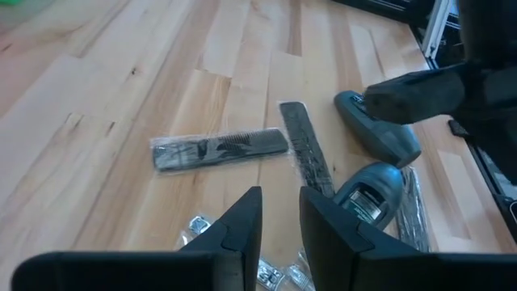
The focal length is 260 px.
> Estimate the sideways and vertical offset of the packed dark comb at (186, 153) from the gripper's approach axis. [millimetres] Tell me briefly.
Go 77 millimetres left and 29 millimetres down.
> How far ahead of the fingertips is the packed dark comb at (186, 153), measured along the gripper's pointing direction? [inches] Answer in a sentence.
The axial distance from the jaws to the packed dark comb at (186, 153) is 4.8 inches.
